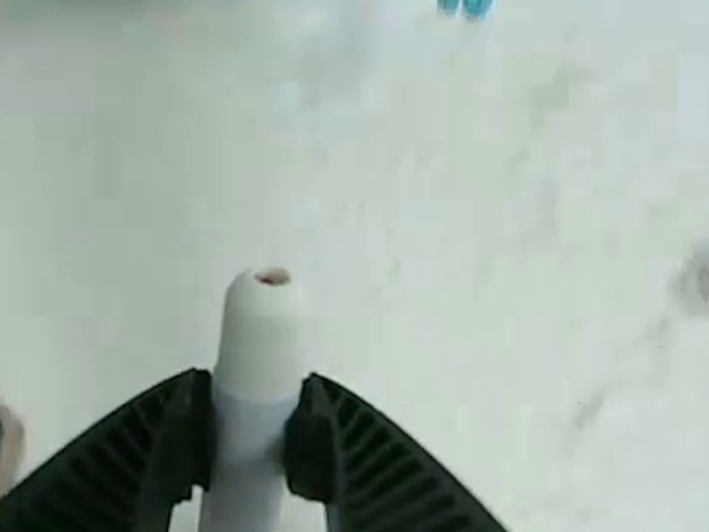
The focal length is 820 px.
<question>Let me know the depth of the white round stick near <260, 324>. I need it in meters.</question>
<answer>0.123 m.</answer>
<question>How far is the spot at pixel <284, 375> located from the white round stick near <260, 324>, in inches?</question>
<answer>0.4 in.</answer>
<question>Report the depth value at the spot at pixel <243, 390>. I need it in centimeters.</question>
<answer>12.7 cm.</answer>
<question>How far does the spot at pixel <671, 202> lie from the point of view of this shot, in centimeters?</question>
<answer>30.9 cm.</answer>
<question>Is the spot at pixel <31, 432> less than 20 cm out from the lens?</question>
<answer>No.</answer>
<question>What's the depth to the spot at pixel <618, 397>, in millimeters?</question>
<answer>297 mm.</answer>
